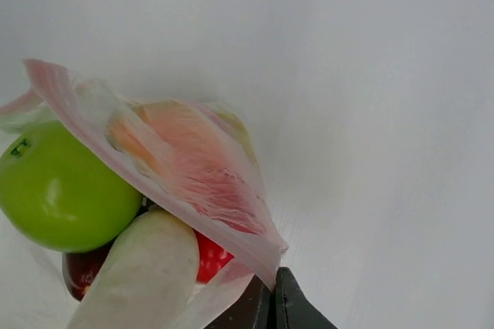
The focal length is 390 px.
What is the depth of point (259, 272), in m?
0.135
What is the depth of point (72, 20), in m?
0.380
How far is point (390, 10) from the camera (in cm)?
47.7
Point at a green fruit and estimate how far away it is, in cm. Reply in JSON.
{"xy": [56, 192], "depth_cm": 20.8}
